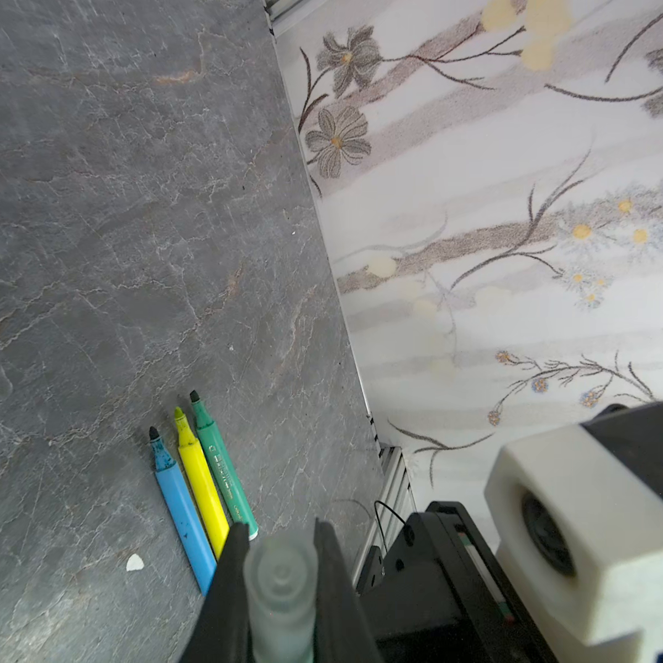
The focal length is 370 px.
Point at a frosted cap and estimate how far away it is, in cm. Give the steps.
Pixel: (280, 567)
Edge pixels: (246, 595), (316, 595)
Apparent size = 316 - 246 = 70 px
True size ≈ 1.3 cm
Depth = focal length * true size / apparent size = 370 * 1.3 / 70 = 6.9 cm
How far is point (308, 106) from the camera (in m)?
0.607
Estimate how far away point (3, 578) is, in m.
0.166
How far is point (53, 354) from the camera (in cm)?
20.0
